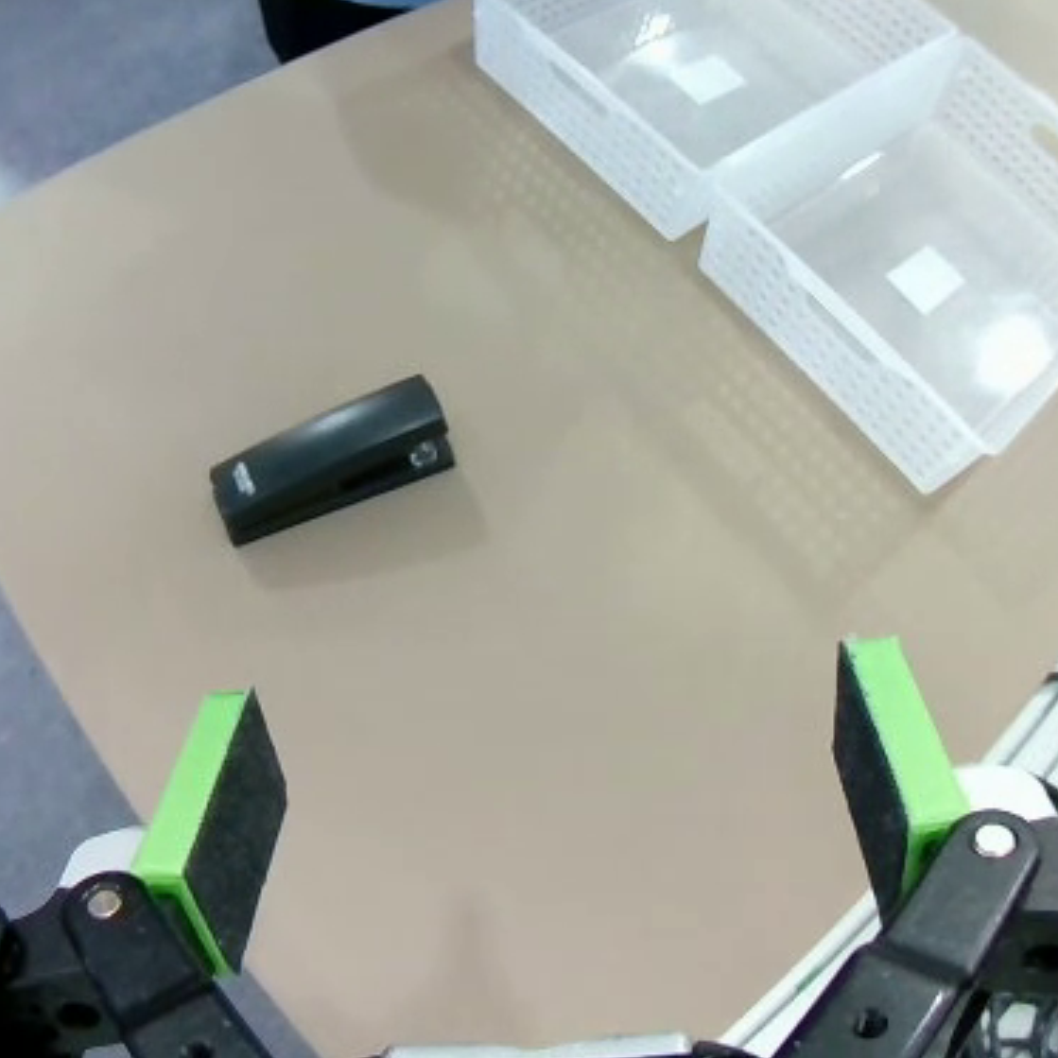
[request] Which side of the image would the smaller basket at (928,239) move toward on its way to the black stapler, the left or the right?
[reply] left
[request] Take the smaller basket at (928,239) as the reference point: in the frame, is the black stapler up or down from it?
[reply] down
